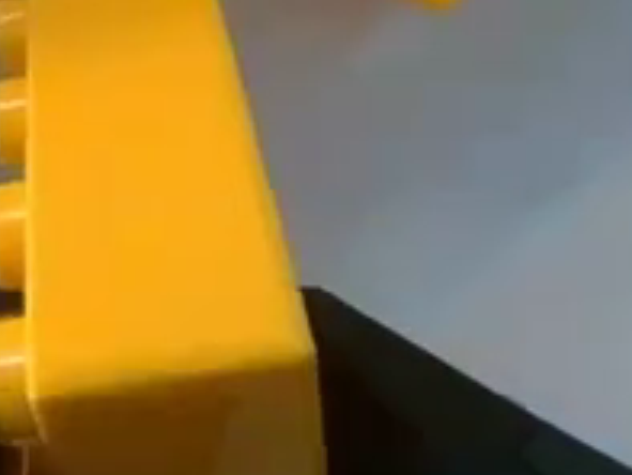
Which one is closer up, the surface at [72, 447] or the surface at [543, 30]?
the surface at [72, 447]
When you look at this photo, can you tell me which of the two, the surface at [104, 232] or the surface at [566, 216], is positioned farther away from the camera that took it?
the surface at [566, 216]
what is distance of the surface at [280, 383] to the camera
roughly 78 mm
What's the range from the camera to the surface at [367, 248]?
roughly 167 mm
